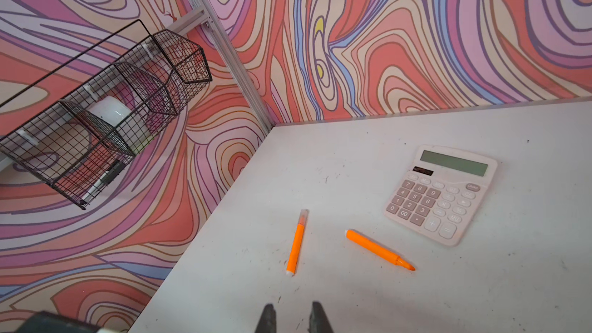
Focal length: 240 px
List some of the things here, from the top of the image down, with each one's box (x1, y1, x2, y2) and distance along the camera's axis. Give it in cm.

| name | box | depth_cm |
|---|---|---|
| pink calculator | [384, 145, 498, 246] | 38.8 |
| orange marker | [286, 209, 309, 276] | 43.4 |
| orange marker | [346, 230, 415, 271] | 36.9 |

